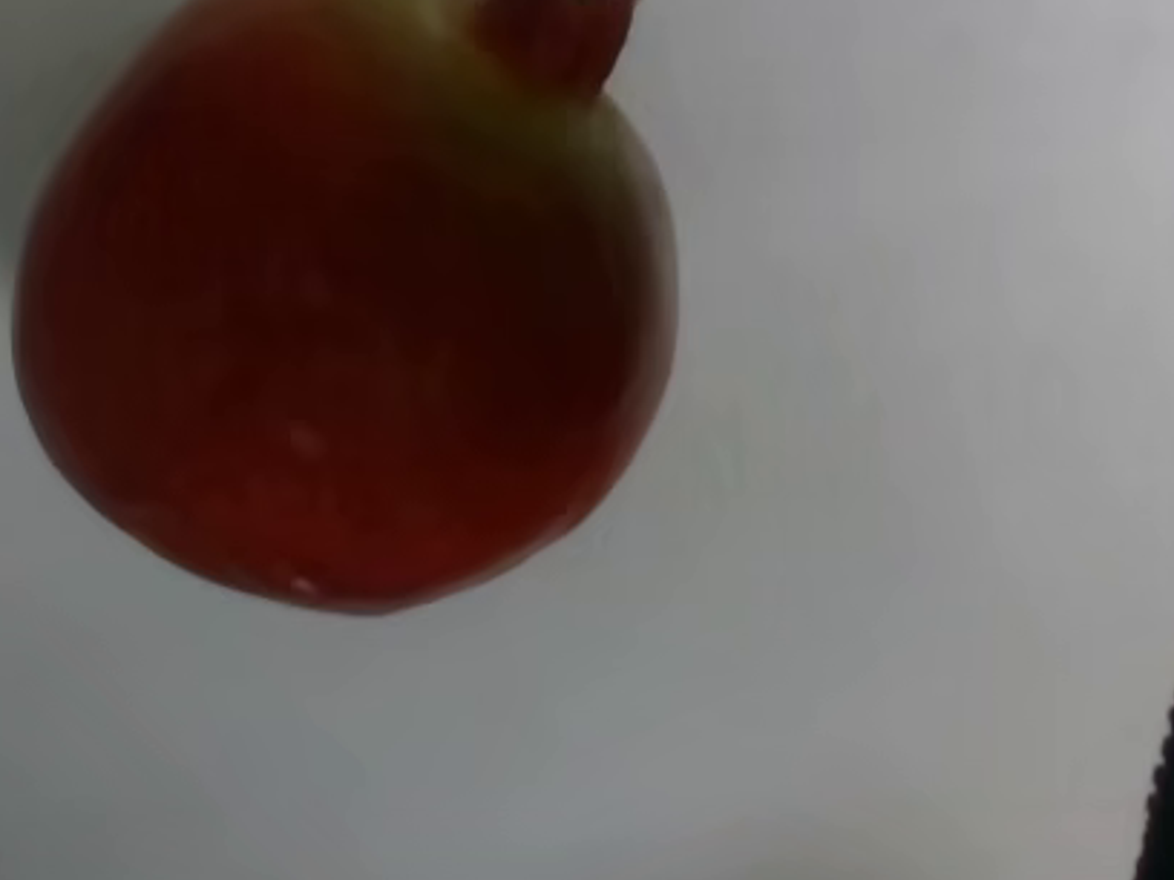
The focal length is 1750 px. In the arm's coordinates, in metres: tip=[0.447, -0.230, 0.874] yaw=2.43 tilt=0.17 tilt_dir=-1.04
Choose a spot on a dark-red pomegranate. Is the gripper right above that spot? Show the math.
Dark-red pomegranate: pixel (346, 329)
Going straight down, the gripper lands at: (530, 278)
Gap right in the image ≈ -0.014 m
Gap up in the image ≈ 0.017 m, after correcting for the viewing angle (in raw pixels, the point is below the landing spot)
Image right, in the arm's axes = (cos(yaw), sin(yaw)) = (cos(2.43), sin(2.43)) = (-0.757, 0.653)
Image up, in the arm's axes = (-sin(yaw), cos(yaw)) = (-0.653, -0.757)
Move = gap right * image right + gap up * image up = -0.014 * (-0.757, 0.653) + 0.017 * (-0.653, -0.757) = (-0.001, -0.022) m
New position = tip + move = (0.447, -0.230) + (-0.001, -0.022) = (0.446, -0.252) m
Length of the move = sqrt((-0.001)^2 + (-0.022)^2) = 0.022 m
Lined up (within 0.02 m)? 0.022 >= 0.02, so no
